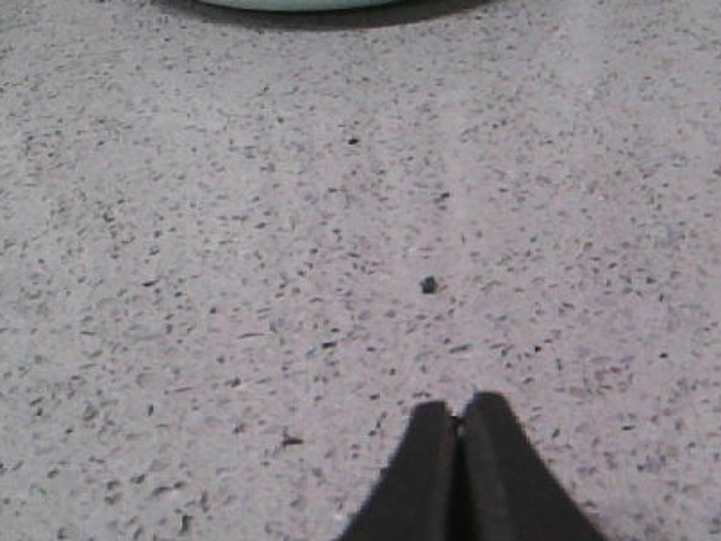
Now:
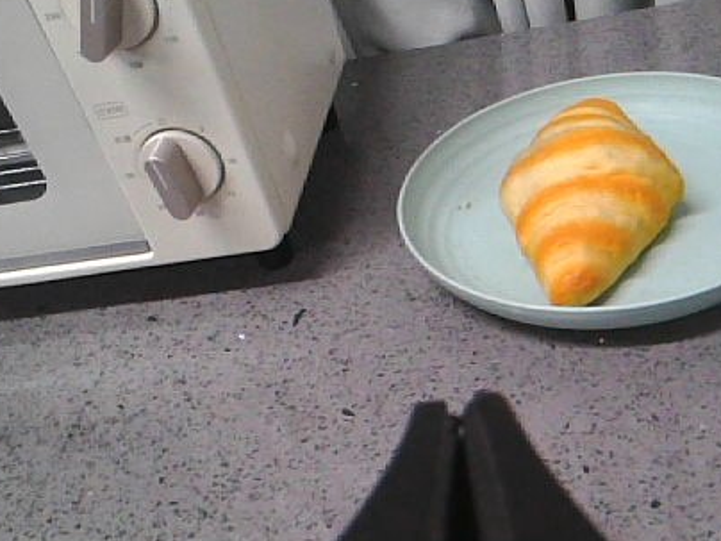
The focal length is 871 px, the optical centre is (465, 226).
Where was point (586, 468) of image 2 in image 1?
[280, 119]
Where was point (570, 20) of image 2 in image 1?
out of view
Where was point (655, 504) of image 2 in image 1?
[353, 141]
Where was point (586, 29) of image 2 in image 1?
out of view
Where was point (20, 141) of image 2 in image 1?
out of view
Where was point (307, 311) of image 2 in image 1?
out of view
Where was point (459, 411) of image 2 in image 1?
on the gripper
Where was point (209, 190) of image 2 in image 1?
out of view
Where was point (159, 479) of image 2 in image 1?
out of view
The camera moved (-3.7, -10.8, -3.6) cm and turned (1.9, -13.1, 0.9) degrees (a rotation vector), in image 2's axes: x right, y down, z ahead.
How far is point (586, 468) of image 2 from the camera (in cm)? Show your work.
Match in image 1: (280, 119)
Lens distortion: small
Without the rotation = (280, 119) rotated by (-1.9, 13.1, -0.9) degrees = (481, 152)
Shift in y = 152 - 468 = -316 px
Pixels from centre = 152 - 226 = -74 px
Depth = (focal length * move down - pixels from centre * move ahead) / shift = (871 * (-10.8) - (-74) * (-3.6)) / (-316) = (-9406.8 - 266.4) / (-316) = -9673.2 / (-316) = 30.6 cm
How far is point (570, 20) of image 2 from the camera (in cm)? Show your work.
Match in image 1: out of view, so can't triangulate
Depth: about 65.8 cm
